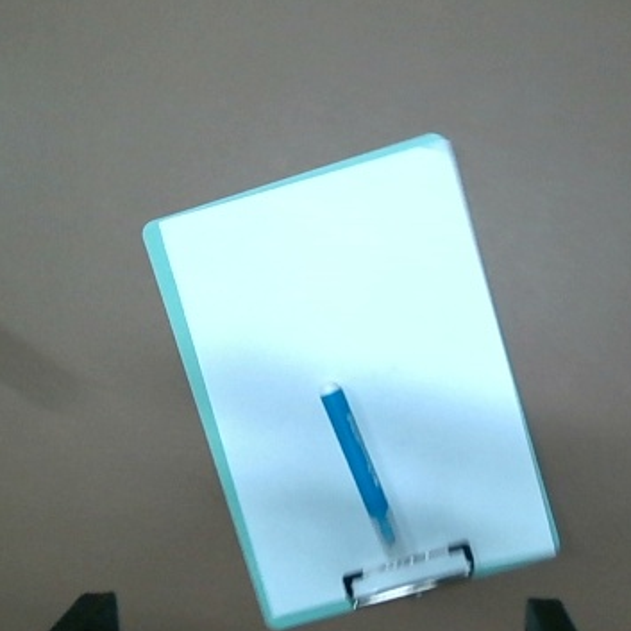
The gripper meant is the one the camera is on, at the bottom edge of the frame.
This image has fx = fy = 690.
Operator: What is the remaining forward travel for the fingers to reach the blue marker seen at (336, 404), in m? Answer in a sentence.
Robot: The fingertips would draw even with the blue marker seen at (336, 404) after a forward move of 0.321 meters.
